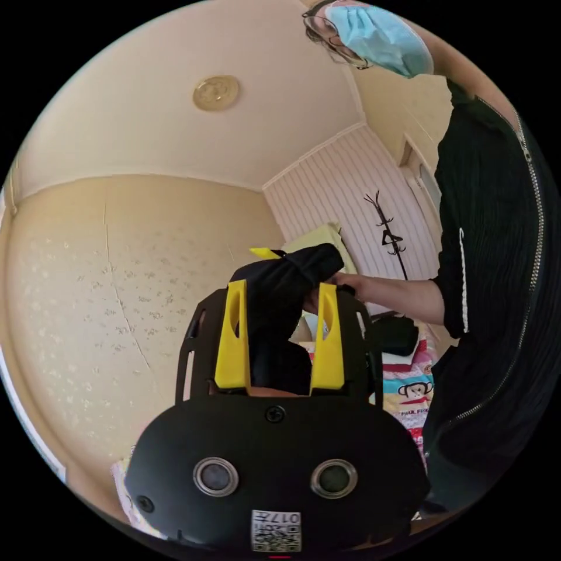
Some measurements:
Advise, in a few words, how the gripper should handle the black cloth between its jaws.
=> Pinch it gently without snagging it.
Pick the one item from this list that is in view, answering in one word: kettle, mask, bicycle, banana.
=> Mask
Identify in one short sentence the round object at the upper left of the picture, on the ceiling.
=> It is a round, gold-coloured ceiling fixture.
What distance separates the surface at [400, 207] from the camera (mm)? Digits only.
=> 1590
